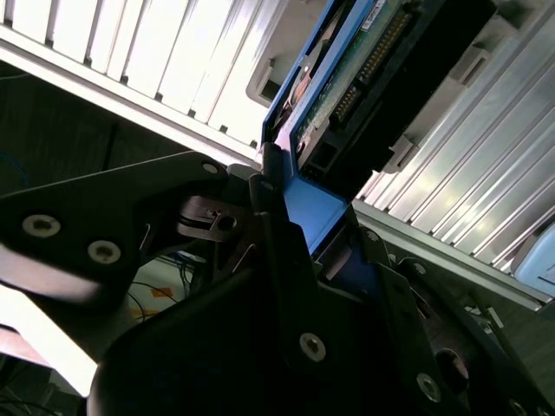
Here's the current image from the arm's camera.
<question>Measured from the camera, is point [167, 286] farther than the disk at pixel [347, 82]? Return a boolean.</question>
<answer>true</answer>
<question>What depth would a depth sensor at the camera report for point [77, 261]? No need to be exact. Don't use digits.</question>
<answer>sixty-four millimetres</answer>
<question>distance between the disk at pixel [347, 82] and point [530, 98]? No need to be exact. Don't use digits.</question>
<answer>three hundred eighty millimetres</answer>
